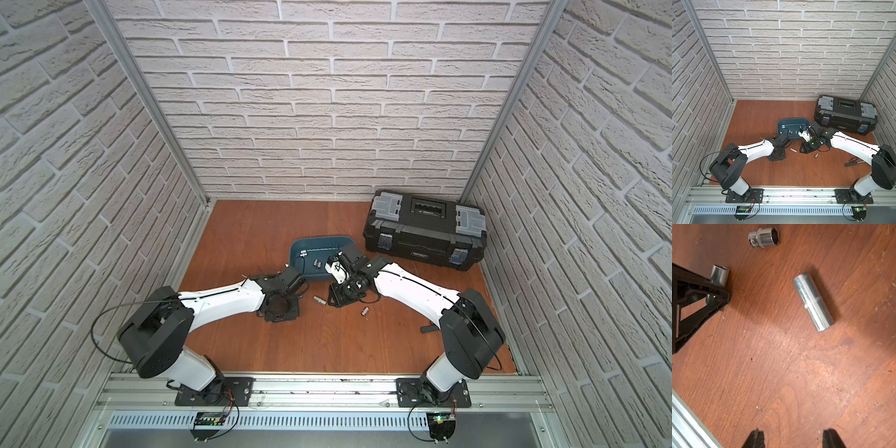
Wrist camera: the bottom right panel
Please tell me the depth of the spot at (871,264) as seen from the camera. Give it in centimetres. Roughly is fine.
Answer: 14
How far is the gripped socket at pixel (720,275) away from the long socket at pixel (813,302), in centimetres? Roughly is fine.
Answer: 11
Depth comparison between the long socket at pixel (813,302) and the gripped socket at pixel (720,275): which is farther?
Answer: gripped socket
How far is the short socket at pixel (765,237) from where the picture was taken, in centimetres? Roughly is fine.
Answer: 17
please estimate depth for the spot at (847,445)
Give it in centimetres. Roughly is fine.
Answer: 18
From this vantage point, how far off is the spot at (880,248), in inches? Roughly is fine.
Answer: 5
